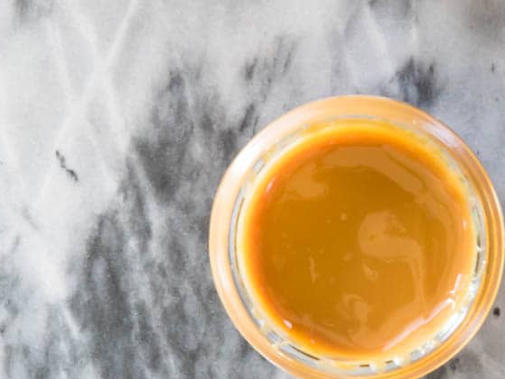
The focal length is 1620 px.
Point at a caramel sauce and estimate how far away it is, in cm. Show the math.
Position in the image: (357, 242)
Edge pixels: (294, 342), (423, 139)
Apparent span = √((423 - 294)² + (342 - 139)²) = 241 px
Actual span ≈ 5.4 cm
Depth = focal length · actual span / apparent span = 1620 · 5.4 / 241 = 36.3 cm
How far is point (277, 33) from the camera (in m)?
0.390
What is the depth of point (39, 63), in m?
0.392
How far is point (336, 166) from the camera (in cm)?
36.5
